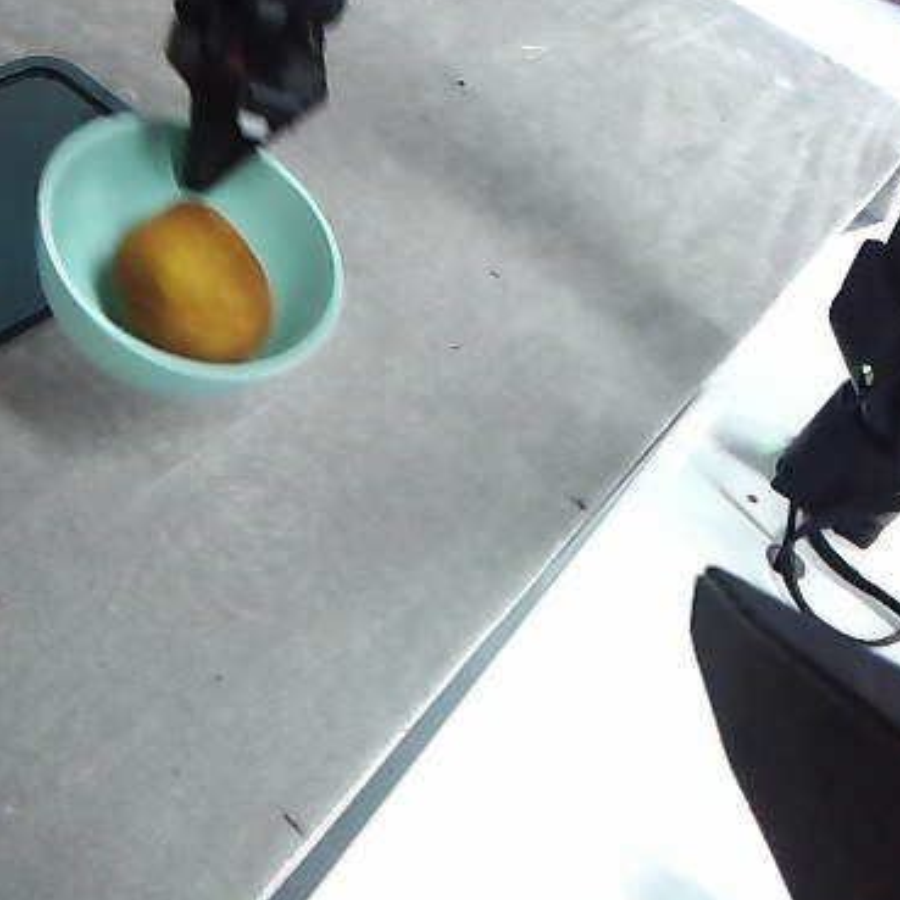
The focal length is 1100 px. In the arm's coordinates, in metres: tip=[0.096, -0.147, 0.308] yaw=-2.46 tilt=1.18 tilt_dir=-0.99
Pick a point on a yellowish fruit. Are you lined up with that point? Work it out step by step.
Yellowish fruit: at (191, 284)
Where the gripper would land, going straight down: below the image
Error right in the image ≈ 0.004 m
Error up in the image ≈ 0.293 m
Image right, in the arm's axes = (cos(yaw), sin(yaw)) = (cos(-2.46), sin(-2.46)) = (-0.777, -0.630)
Image up, in the arm's axes = (-sin(yaw), cos(yaw)) = (0.630, -0.777)
Move = error right × image right + error up × image up = 0.004 × (-0.777, -0.630) + 0.293 × (0.630, -0.777) = (0.181, -0.230) m
Goal = tip + move = (0.096, -0.147) + (0.181, -0.230) = (0.277, -0.377) m
Distance to move = √(0.181² + (-0.230)²) = 0.293 m
Lined up (within 0.02 m)? 0.293 ≥ 0.02, so no
